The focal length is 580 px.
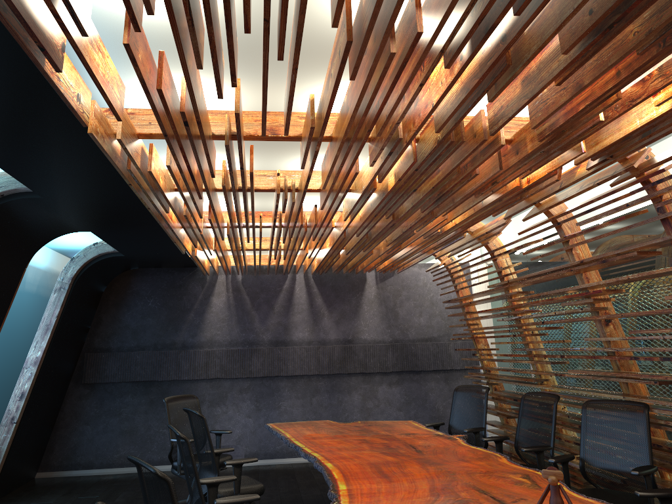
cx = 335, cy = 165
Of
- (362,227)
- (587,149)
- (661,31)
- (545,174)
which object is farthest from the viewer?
(362,227)

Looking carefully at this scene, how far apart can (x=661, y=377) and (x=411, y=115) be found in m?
2.85

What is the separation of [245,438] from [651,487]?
6.42m

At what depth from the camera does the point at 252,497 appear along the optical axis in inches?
146

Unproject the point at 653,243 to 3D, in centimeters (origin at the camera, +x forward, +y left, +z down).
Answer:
(406, -224, 55)

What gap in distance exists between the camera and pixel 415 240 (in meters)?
6.97

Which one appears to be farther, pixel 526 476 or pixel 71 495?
pixel 71 495

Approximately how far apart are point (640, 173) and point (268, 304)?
695cm

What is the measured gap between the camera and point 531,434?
18.2 ft

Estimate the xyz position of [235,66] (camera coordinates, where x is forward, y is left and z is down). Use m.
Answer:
(2.54, 0.44, -0.44)

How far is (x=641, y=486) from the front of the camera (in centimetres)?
438

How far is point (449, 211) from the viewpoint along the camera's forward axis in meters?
5.52

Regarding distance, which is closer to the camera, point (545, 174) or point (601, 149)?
point (601, 149)

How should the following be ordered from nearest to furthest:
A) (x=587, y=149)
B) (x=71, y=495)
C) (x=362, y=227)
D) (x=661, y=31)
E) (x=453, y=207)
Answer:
(x=661, y=31) → (x=587, y=149) → (x=453, y=207) → (x=362, y=227) → (x=71, y=495)

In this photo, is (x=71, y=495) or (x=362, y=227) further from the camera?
(x=71, y=495)

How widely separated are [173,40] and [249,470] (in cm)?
729

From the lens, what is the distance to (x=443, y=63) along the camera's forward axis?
2.63 metres

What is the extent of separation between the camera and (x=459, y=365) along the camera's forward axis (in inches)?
384

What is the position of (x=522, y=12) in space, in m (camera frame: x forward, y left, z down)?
(2.20, -0.71, -0.59)

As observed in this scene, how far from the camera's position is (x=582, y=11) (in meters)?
2.38

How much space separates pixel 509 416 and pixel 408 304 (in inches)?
111

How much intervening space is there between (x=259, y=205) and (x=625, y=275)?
177 inches

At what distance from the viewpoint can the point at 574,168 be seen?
4.65 meters
